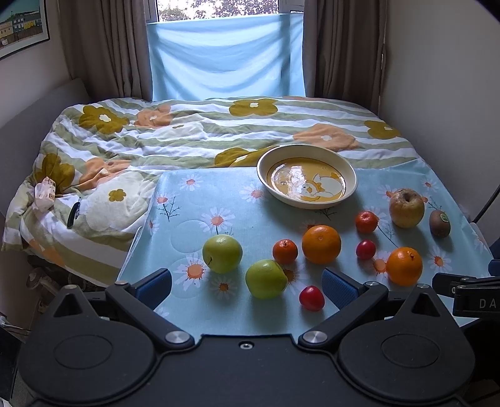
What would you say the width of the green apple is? Approximately 5.0 cm
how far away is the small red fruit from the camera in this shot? Approximately 27.6 cm
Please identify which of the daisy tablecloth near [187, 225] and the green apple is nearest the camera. The green apple
